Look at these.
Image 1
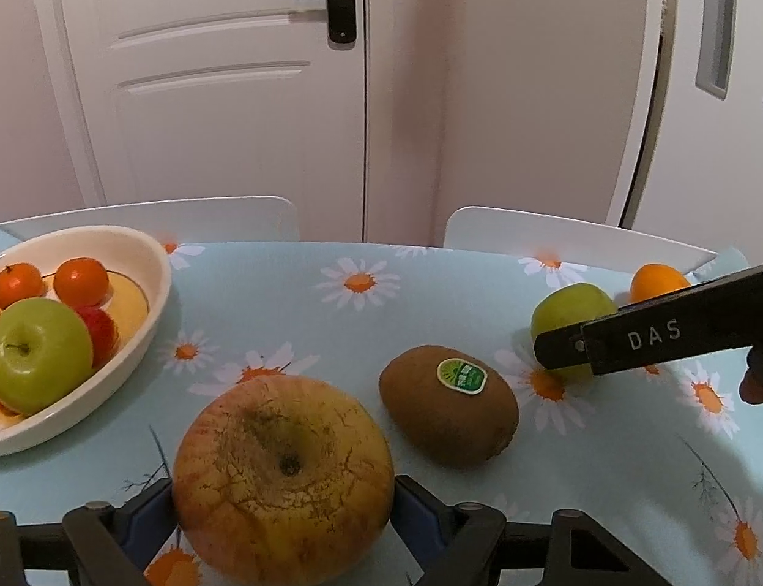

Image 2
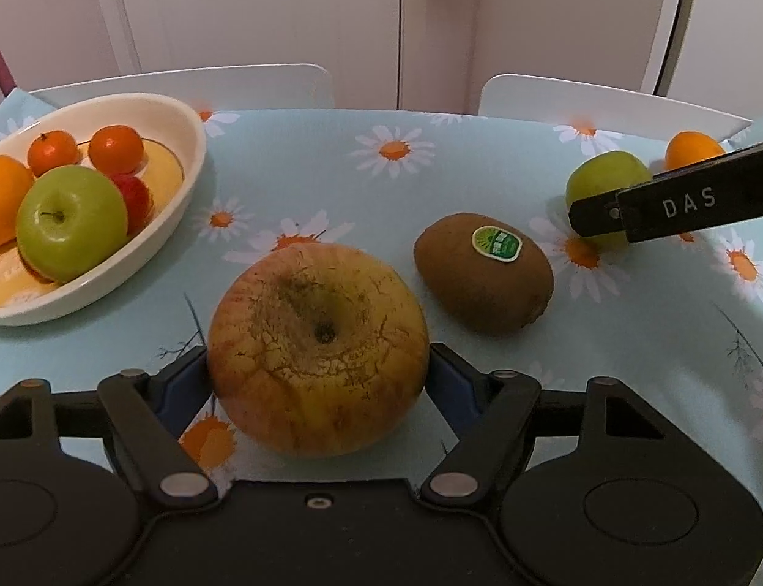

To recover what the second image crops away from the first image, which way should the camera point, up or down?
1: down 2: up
2
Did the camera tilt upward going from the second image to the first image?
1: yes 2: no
1
